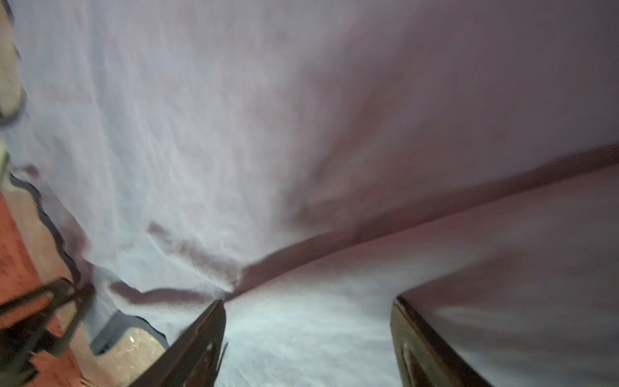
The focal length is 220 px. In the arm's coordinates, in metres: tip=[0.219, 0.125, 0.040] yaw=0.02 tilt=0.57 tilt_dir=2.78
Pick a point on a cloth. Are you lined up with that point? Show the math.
Cloth: pixel (334, 241)
Going straight down, the gripper lands at: (325, 281)
Gap right in the picture ≈ 0.002 m
Gap up in the picture ≈ 0.019 m
Picture right, in the arm's axes = (cos(yaw), sin(yaw)) = (cos(0.02), sin(0.02)) = (1.000, 0.020)
Picture up, in the arm's axes = (-sin(yaw), cos(yaw)) = (-0.020, 1.000)
Move = gap right × picture right + gap up × picture up = 0.002 × (1.000, 0.020) + 0.019 × (-0.020, 1.000) = (0.002, 0.019) m
Target = tip + move = (0.219, 0.125) + (0.002, 0.019) = (0.221, 0.144) m
Distance to move = √(0.002² + 0.019²) = 0.019 m
Lined up (within 0.02 m)? 0.019 < 0.02, so yes
